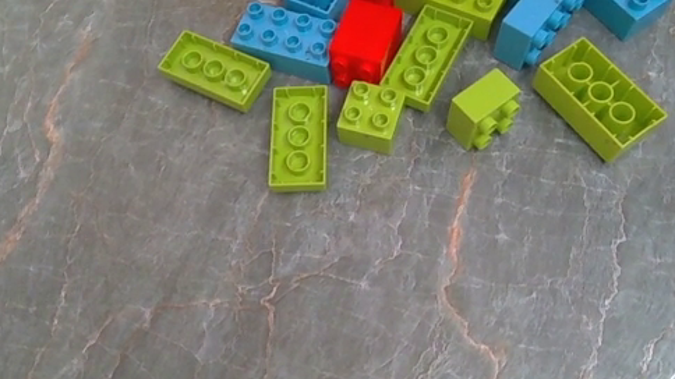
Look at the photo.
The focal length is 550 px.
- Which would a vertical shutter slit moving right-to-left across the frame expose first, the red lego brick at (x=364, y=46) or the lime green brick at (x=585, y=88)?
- The lime green brick.
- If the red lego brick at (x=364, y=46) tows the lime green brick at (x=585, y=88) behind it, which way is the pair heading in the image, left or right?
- Left.
